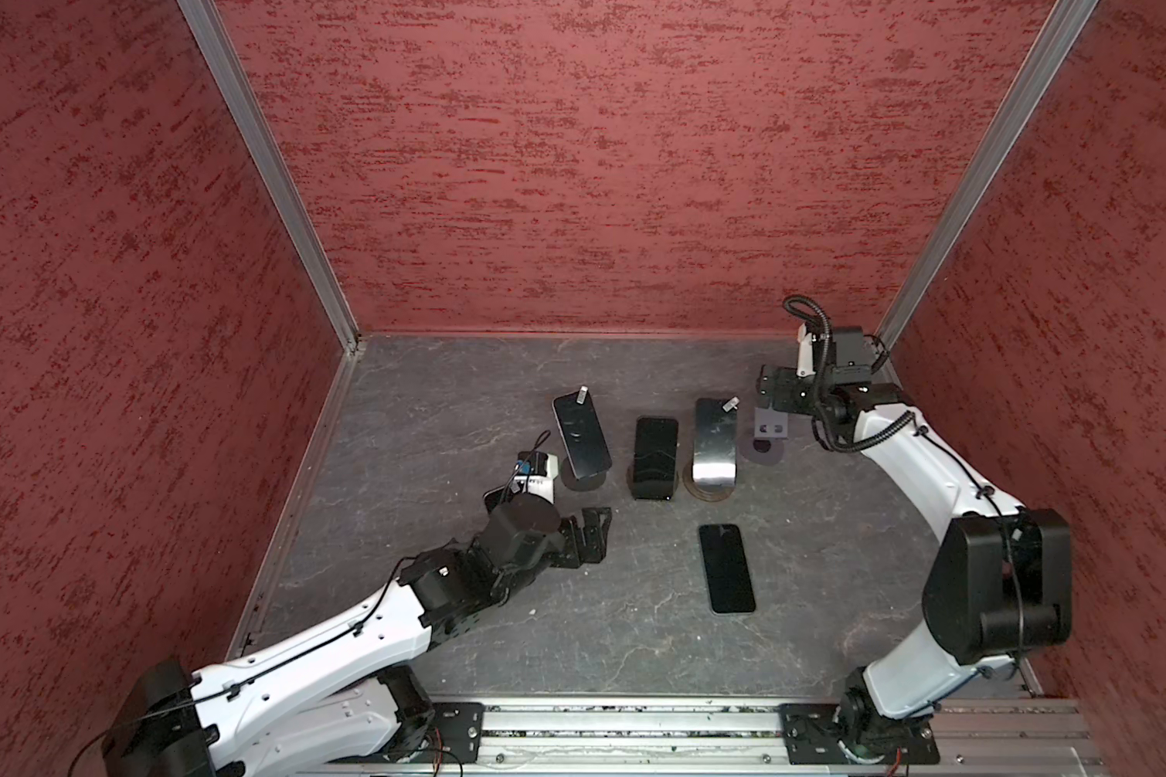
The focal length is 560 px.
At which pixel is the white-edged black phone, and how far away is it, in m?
(732, 591), 0.873 m
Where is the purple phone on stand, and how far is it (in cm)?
(580, 426), 96.2 cm
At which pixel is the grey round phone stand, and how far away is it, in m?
(569, 477), 0.953 m
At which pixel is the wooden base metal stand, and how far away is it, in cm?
(712, 490), 98.6 cm
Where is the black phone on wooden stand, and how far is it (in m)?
(655, 449), 0.944 m
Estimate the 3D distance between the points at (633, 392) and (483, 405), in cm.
30.5
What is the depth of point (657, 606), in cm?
86.9
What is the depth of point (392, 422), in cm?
109.2
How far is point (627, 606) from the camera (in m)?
0.868
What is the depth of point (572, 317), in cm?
122.8
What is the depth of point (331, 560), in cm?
91.4
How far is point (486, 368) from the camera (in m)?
1.176
